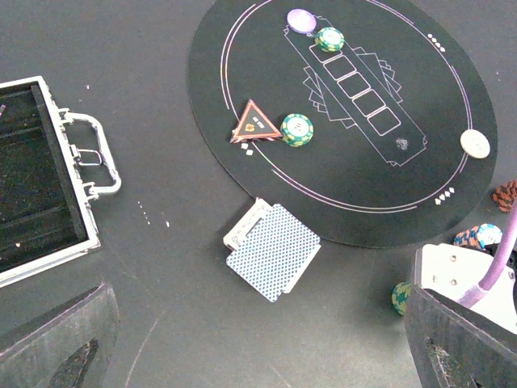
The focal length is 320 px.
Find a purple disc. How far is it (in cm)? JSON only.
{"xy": [300, 19], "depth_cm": 49.3}
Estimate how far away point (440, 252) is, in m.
0.25
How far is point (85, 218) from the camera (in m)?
0.31
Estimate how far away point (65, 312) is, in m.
0.07
